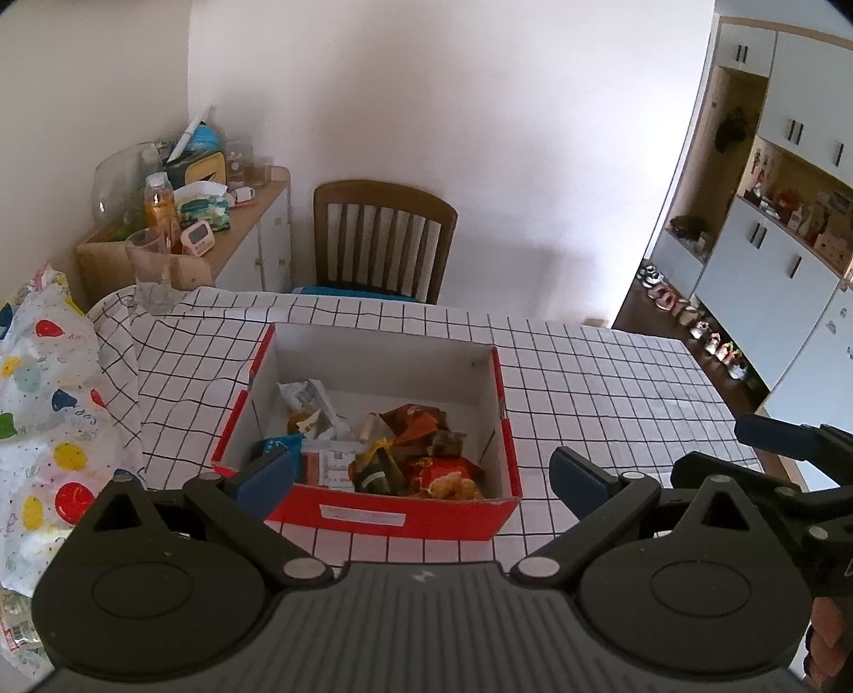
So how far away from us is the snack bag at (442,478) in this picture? 14.4 in
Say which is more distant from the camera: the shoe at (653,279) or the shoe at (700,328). the shoe at (653,279)
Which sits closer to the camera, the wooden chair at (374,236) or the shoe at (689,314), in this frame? the wooden chair
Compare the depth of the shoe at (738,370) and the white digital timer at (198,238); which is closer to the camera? the white digital timer
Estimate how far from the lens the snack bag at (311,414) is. 17.1 in
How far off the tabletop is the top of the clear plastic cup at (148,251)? 5.0 in
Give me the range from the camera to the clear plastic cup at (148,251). 20.0 in
